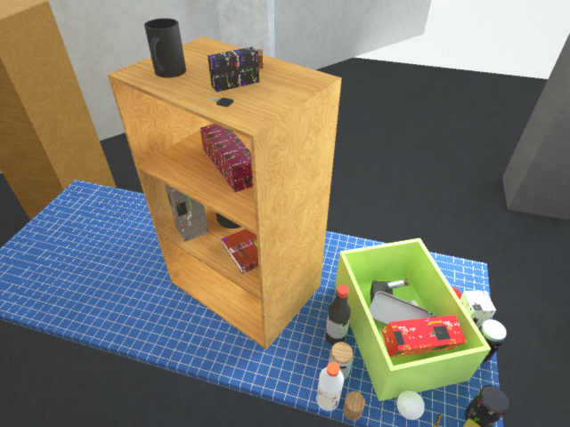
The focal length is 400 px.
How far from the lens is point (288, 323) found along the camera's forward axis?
121.7 cm

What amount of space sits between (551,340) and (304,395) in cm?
181.1

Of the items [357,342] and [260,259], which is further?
[357,342]

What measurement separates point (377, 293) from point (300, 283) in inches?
8.96

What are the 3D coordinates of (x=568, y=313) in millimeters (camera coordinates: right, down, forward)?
(1632, 576, 2314)

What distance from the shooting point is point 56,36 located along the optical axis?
2.055 metres

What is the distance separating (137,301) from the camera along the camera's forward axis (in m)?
1.279

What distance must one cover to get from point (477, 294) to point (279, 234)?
0.644 meters

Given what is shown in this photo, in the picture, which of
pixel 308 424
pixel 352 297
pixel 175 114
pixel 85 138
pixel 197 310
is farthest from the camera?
pixel 85 138

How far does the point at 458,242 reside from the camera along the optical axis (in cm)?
272.3

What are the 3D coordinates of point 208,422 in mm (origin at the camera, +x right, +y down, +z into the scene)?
(-355, 977, 1874)

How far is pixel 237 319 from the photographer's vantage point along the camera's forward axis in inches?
48.04

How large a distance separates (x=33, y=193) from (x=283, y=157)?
2223mm

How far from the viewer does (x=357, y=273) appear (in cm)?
128.6

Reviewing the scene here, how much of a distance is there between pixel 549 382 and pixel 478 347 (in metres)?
1.411

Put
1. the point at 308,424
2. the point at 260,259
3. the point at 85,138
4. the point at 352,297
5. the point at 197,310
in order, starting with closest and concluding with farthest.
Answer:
the point at 260,259 < the point at 352,297 < the point at 197,310 < the point at 308,424 < the point at 85,138

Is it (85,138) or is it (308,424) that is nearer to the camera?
(308,424)

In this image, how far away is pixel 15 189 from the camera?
2445 mm

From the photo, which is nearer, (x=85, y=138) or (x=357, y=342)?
(x=357, y=342)

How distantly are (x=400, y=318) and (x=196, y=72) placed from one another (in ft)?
2.723

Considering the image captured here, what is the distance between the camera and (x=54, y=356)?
2.115m

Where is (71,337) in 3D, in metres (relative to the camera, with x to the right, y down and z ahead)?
(-0.630, 0.367, 1.188)

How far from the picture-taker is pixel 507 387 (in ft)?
6.561
